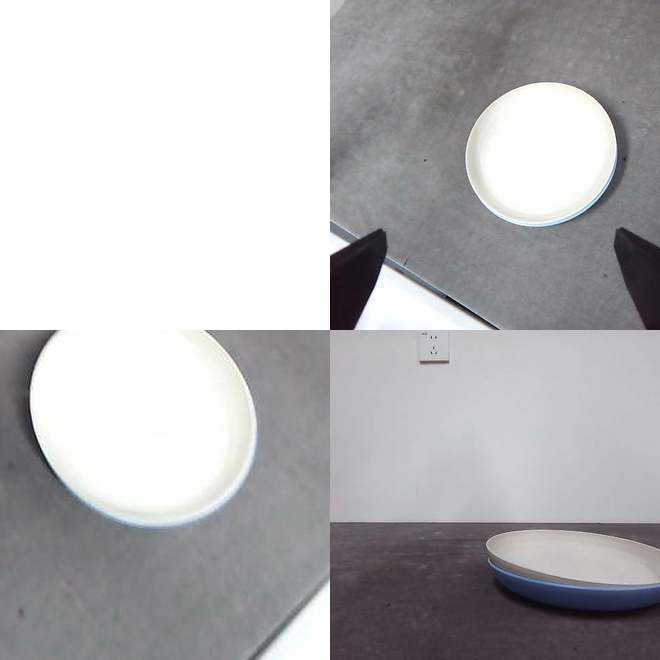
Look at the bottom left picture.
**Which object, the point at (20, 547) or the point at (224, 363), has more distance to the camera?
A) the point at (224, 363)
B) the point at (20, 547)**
A

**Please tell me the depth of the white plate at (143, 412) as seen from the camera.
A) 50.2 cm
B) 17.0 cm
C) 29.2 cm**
A

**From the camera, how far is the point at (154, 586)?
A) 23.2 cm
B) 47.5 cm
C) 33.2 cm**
B

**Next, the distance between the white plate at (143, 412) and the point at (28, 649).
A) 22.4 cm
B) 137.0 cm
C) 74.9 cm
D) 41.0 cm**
A

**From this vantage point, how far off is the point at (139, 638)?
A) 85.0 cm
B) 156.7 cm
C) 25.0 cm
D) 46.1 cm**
D

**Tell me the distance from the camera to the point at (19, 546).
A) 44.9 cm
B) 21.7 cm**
A

